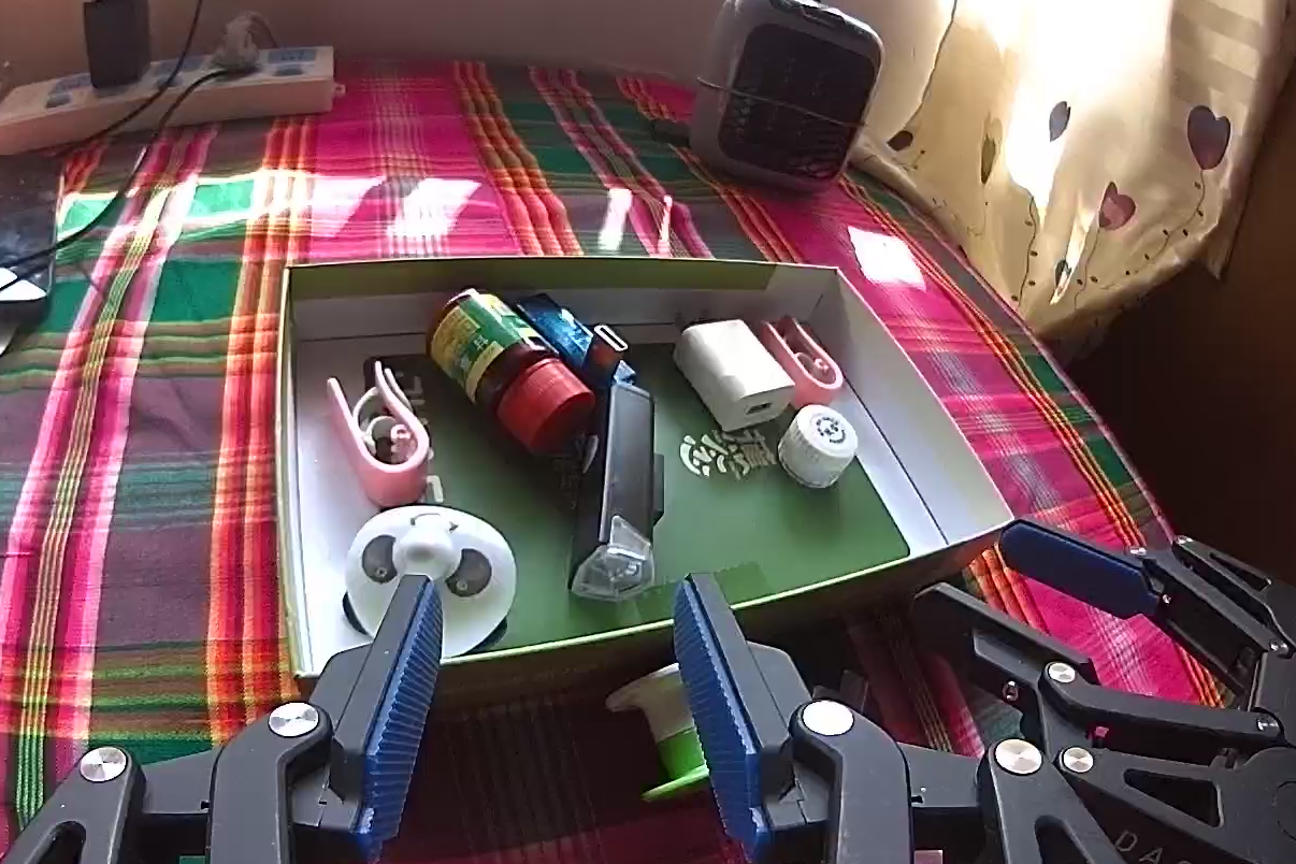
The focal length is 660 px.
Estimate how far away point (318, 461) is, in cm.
20.1
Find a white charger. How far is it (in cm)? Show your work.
Position in the image: (724, 362)
Opposite edges: (700, 324), (767, 420)
Span in the image = √((767 - 700)² + (420 - 324)²) = 117 px
True span ≈ 4.5 cm
Distance = focal length × true span / span in the image = 660 × 4.5 / 117 = 25.4 cm
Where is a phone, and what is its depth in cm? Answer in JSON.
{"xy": [19, 197], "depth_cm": 24.6}
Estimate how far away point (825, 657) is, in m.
0.191
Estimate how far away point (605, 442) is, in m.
0.195
